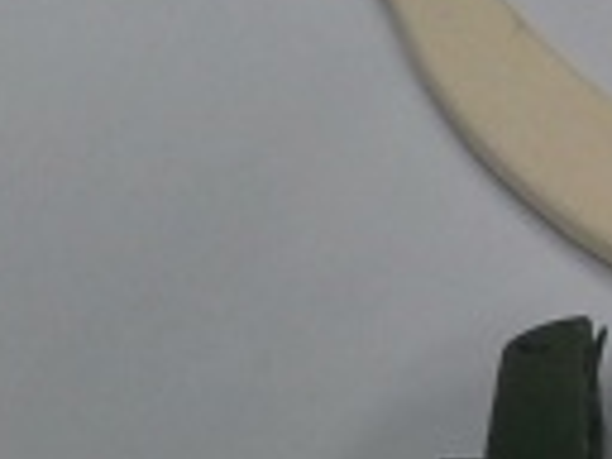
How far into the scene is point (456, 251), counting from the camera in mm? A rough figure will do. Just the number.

123

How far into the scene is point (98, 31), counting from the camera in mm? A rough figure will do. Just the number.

152

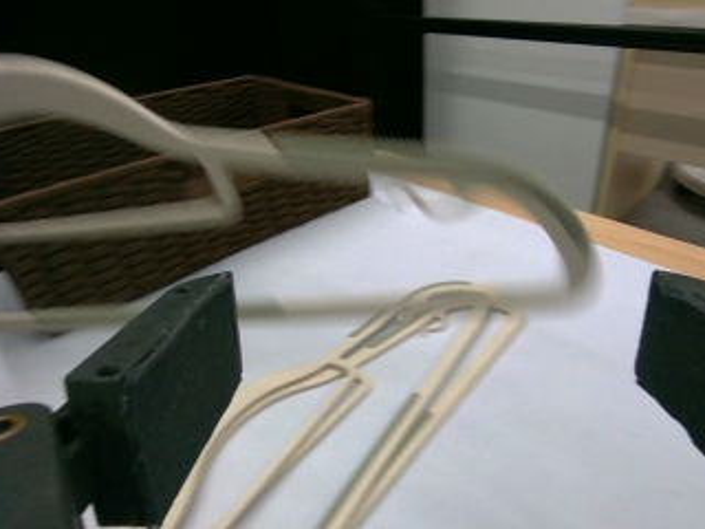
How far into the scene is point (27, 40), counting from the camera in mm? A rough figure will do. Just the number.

884

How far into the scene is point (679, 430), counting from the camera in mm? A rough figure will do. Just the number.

277

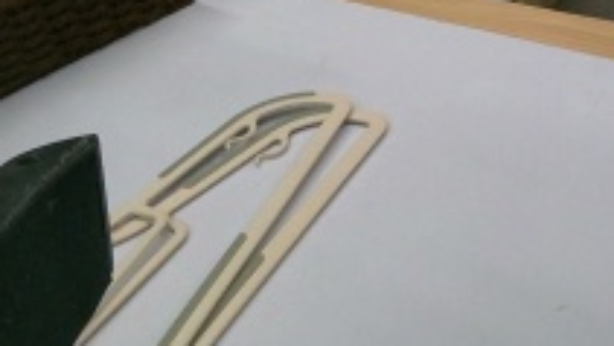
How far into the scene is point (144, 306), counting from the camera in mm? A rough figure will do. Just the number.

319

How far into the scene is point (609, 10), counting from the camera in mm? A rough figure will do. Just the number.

1675

